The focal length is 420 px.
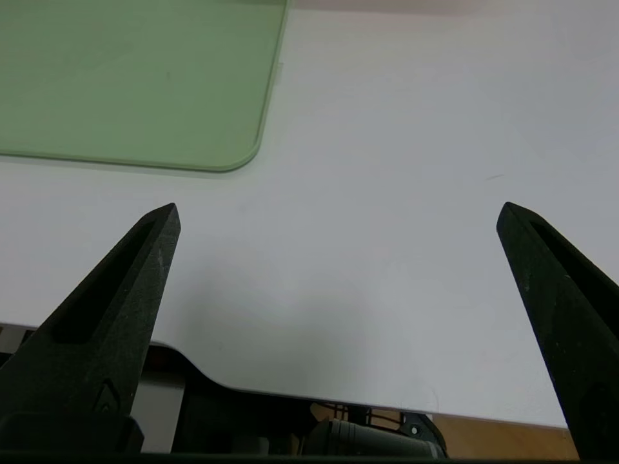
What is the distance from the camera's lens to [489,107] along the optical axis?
38.9 centimetres

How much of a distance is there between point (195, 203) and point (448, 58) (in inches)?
11.25

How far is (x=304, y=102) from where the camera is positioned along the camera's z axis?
39.5 centimetres

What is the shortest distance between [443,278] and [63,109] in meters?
0.38

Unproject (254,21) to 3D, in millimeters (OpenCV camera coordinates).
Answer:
(-59, -224, 443)

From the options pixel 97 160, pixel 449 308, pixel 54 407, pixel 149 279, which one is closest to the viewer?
pixel 54 407

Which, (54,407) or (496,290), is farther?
(496,290)

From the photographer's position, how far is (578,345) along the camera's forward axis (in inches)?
3.20

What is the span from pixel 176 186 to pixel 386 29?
0.27m

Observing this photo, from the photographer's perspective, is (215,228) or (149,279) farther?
(215,228)

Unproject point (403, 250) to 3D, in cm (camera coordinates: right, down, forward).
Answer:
(7.3, 1.4, 32.5)

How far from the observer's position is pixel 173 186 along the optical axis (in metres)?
0.35

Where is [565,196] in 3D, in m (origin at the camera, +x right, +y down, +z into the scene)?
(0.210, -0.029, 0.345)

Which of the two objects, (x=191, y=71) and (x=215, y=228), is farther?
(x=191, y=71)

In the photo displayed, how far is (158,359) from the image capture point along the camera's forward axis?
1.003 feet

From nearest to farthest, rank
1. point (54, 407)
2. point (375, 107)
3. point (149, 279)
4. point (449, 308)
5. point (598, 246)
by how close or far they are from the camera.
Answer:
1. point (54, 407)
2. point (149, 279)
3. point (449, 308)
4. point (598, 246)
5. point (375, 107)

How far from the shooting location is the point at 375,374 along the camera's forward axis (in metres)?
0.28

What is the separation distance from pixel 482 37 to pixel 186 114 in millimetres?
310

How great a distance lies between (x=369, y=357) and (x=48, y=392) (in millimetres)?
249

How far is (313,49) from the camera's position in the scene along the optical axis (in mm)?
427

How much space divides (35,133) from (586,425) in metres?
0.45

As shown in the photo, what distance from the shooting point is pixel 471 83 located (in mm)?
403

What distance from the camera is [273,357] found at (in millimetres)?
290
